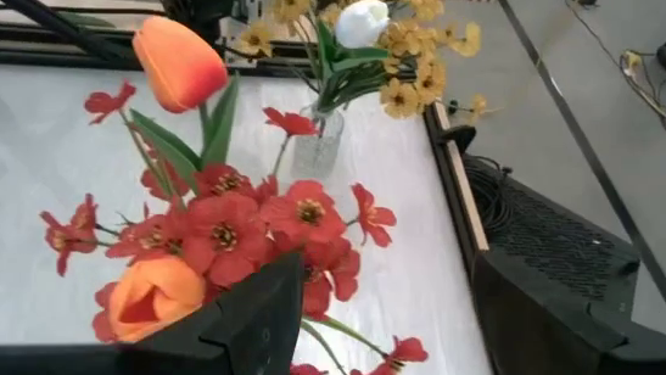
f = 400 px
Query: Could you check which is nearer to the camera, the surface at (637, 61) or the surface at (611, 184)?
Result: surface at (611, 184)
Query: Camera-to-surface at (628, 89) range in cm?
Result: 227.1
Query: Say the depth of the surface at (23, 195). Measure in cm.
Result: 50.9
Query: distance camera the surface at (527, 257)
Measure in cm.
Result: 88.1
